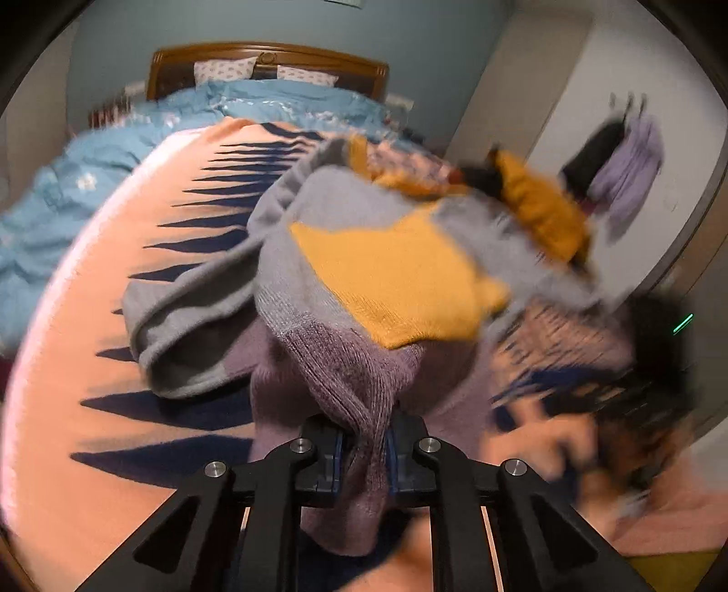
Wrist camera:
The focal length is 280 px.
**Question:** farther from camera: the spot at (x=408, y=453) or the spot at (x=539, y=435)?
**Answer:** the spot at (x=539, y=435)

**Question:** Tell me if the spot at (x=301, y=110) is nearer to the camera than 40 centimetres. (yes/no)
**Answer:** no

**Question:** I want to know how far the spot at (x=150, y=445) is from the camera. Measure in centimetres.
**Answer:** 10.8 centimetres

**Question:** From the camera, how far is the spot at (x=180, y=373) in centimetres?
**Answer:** 13.4 centimetres

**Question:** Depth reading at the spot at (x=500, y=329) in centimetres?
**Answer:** 23.8 centimetres

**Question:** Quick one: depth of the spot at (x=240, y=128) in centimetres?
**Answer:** 40.9 centimetres

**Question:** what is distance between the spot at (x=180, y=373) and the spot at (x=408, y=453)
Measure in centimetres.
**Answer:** 13.2 centimetres

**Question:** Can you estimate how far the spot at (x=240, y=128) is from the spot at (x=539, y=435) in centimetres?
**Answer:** 64.8 centimetres

